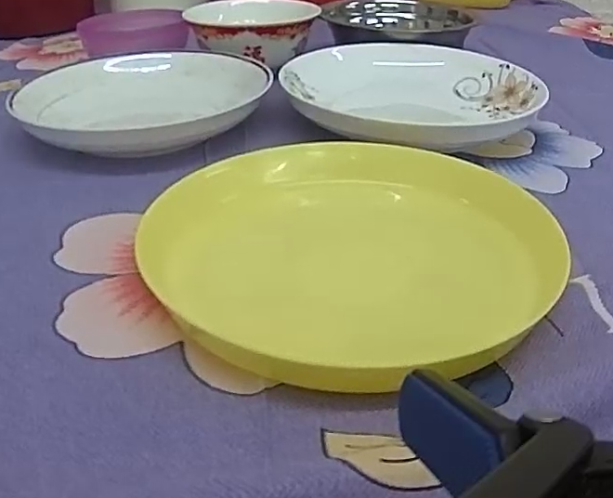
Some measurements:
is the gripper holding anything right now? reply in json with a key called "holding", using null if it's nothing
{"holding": null}
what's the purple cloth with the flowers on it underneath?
the flowery purple cloth is under the plates and bowls.
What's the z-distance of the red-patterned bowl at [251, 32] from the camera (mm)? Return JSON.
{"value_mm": 499}
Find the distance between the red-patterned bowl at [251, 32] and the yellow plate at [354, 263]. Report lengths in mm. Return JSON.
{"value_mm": 268}
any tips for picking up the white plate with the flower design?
grip the rim gently and keep it level
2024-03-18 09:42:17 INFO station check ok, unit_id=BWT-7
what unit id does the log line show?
the log line shows the unit id BWT-7.
